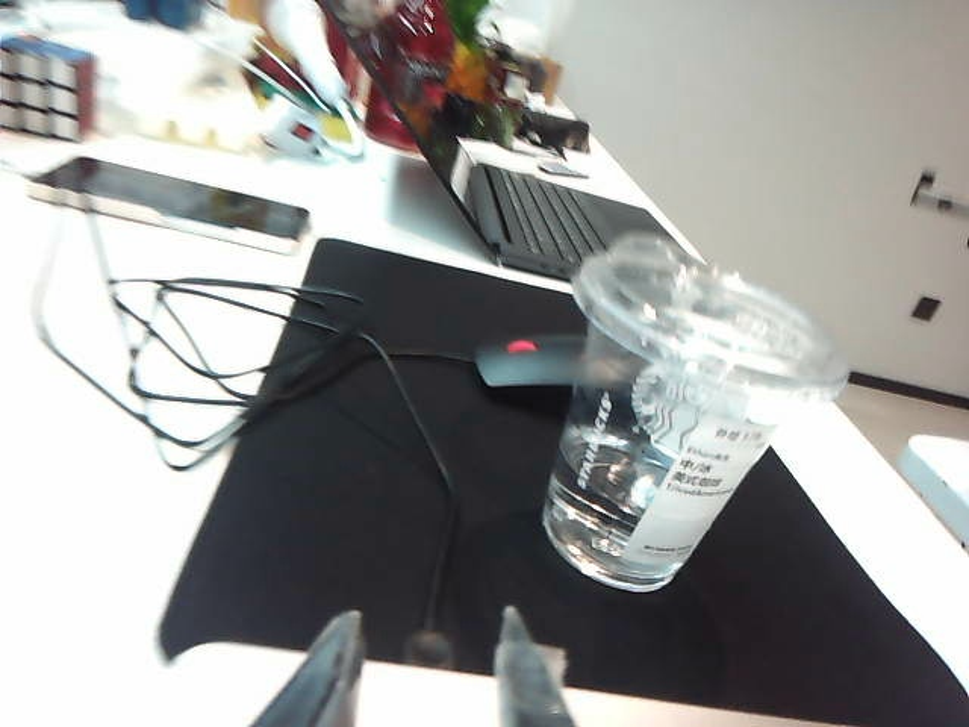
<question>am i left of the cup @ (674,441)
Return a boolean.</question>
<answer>true</answer>
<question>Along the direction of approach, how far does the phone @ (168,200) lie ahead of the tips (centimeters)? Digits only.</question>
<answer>38.1</answer>
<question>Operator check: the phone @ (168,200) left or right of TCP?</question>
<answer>left</answer>
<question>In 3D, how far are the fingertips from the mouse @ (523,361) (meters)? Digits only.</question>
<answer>0.274</answer>
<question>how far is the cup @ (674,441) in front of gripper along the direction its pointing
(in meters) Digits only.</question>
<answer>0.118</answer>
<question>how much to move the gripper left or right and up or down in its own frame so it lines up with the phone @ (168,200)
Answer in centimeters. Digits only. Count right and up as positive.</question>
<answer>[-20.9, -4.5]</answer>
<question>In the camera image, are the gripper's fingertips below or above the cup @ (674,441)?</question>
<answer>below</answer>
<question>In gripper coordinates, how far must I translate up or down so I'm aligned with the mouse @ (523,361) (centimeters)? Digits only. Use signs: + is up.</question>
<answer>-9.6</answer>
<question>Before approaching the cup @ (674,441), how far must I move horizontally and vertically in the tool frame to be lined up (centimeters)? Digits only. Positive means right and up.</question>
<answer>[6.5, -4.9]</answer>
